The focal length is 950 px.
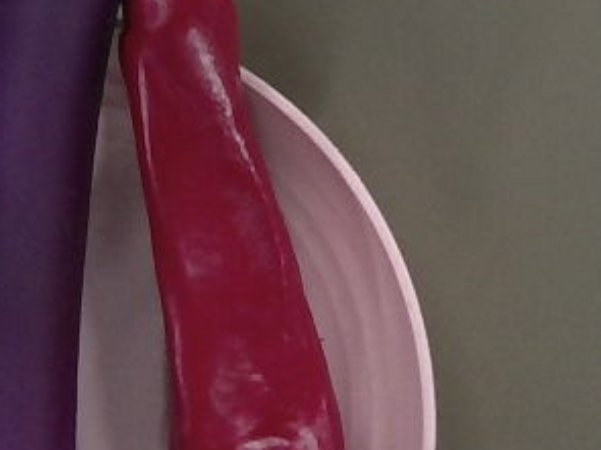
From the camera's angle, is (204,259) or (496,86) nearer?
(204,259)

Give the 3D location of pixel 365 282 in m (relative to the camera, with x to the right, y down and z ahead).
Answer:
(0.016, 0.014, 0.237)

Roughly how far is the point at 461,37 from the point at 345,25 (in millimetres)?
33

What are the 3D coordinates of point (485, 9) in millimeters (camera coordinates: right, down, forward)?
(52, -61, 259)

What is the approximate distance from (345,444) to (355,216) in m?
0.058

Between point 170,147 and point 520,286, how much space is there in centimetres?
10.1

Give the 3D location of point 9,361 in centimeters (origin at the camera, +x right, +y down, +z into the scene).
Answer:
(-6.0, 2.8, 20.6)

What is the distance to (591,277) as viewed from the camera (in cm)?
25.1

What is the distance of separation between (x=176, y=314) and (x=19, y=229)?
0.038 metres

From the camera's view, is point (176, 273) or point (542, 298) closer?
point (176, 273)

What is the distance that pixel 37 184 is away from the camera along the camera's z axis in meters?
0.203

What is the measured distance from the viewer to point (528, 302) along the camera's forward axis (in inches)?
9.88

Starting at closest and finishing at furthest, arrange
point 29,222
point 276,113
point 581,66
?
point 29,222, point 276,113, point 581,66

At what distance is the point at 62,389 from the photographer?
8.50 inches

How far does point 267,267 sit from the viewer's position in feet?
0.710

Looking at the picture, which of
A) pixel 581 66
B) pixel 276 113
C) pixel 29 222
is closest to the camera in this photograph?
pixel 29 222

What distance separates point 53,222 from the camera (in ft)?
0.679

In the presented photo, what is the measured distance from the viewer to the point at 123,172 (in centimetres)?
25.1

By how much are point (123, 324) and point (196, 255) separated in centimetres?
4.5

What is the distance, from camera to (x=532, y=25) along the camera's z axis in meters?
0.258

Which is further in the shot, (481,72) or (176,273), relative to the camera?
(481,72)

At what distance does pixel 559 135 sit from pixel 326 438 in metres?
0.104

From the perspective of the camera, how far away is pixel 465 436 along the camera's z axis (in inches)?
9.78
